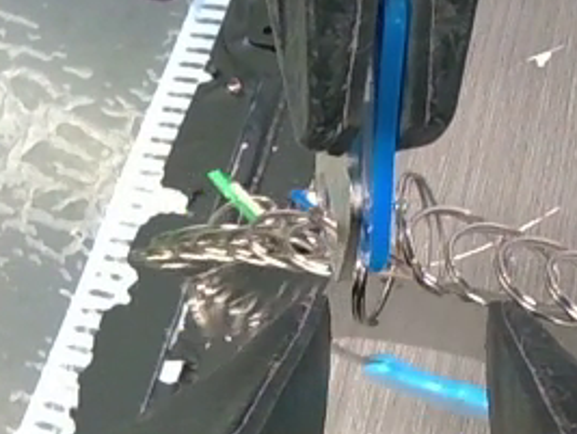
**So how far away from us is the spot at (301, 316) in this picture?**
The z-distance from the camera to the spot at (301, 316) is 5.3 in.

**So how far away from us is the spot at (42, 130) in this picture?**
The z-distance from the camera to the spot at (42, 130) is 22.2 in.

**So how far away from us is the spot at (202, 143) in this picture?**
The z-distance from the camera to the spot at (202, 143) is 20.7 in.

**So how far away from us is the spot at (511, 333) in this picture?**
The z-distance from the camera to the spot at (511, 333) is 4.8 in.

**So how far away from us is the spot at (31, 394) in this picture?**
The z-distance from the camera to the spot at (31, 394) is 19.4 in.

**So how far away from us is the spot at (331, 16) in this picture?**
The z-distance from the camera to the spot at (331, 16) is 3.8 in.

